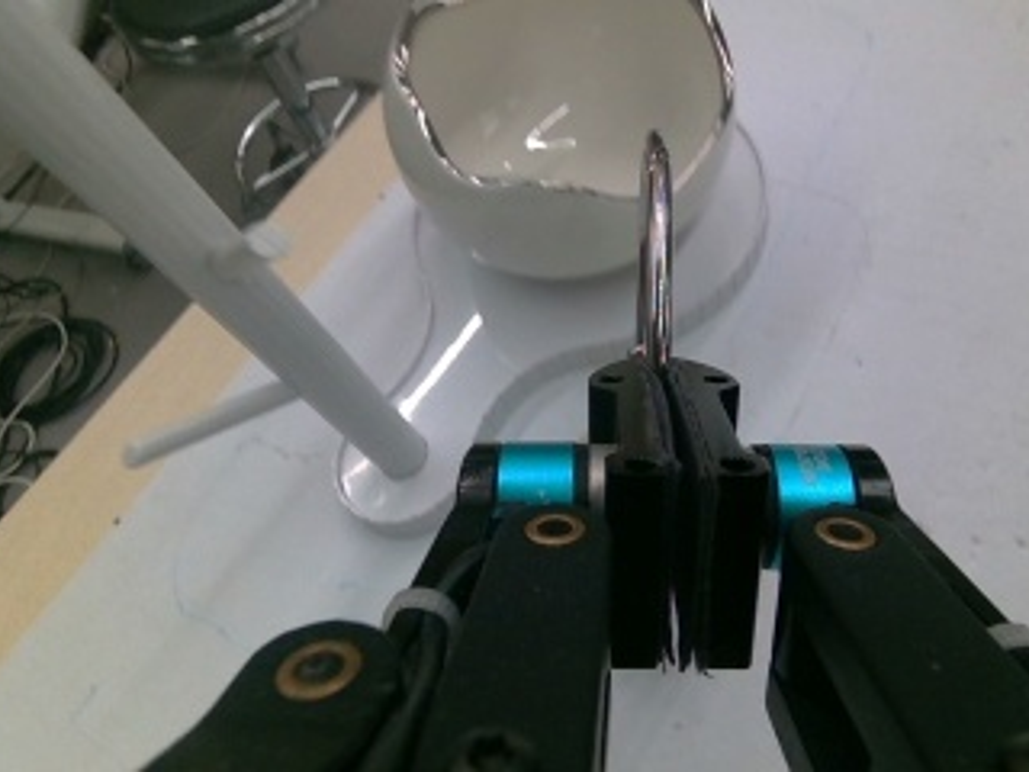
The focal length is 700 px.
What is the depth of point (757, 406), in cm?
27.4
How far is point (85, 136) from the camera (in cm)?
13.3
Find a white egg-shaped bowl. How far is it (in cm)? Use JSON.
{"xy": [535, 85], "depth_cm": 30.1}
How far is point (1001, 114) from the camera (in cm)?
32.6
